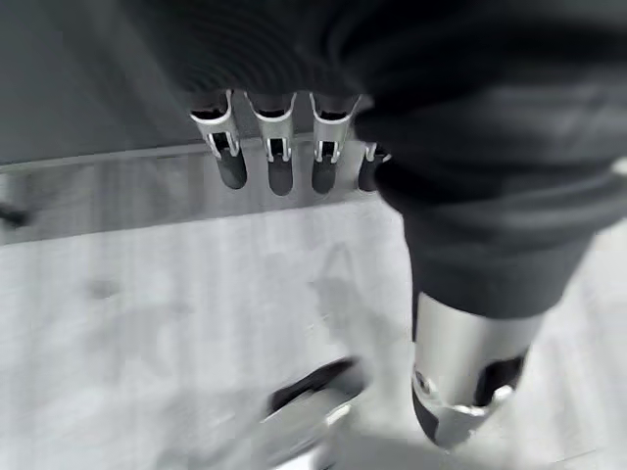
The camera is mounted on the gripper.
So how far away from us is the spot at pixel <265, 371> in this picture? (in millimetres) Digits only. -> 555
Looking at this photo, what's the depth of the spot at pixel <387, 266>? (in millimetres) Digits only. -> 639
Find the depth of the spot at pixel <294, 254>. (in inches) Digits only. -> 24.2
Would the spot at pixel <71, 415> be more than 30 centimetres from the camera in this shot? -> Yes
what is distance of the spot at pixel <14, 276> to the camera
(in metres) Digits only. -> 0.535
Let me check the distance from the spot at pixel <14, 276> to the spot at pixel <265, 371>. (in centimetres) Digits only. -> 47.4
